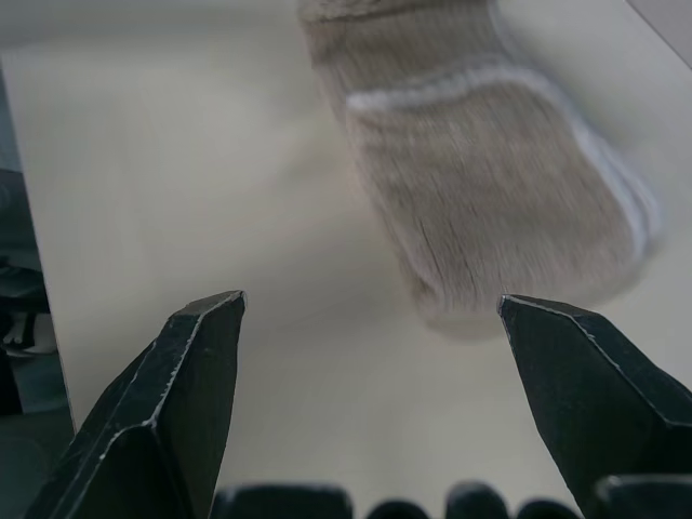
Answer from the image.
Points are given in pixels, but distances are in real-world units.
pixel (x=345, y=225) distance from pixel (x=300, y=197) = 28 millimetres
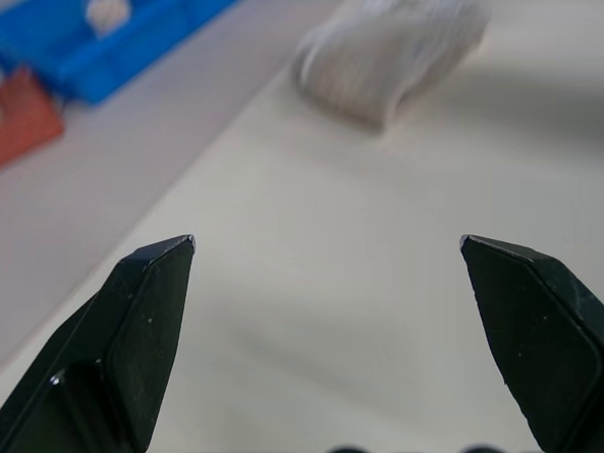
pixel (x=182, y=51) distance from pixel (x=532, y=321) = 506 millimetres
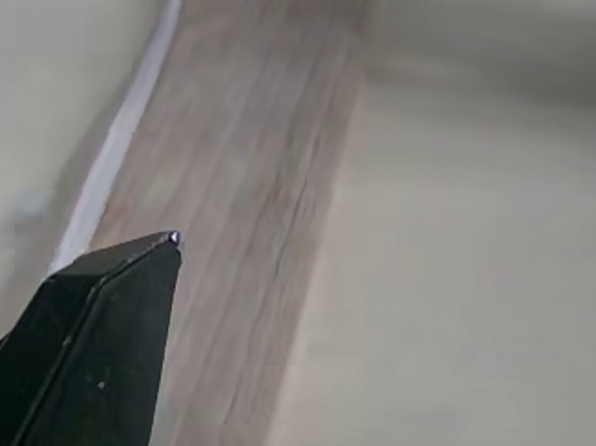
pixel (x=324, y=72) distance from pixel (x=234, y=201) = 81 millimetres
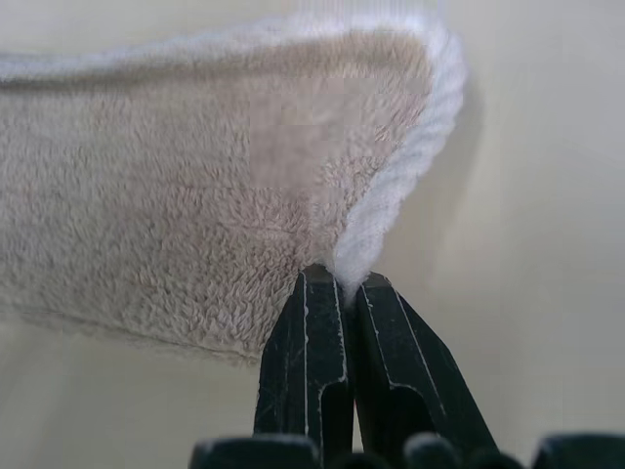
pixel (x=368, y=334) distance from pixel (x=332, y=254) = 27 millimetres
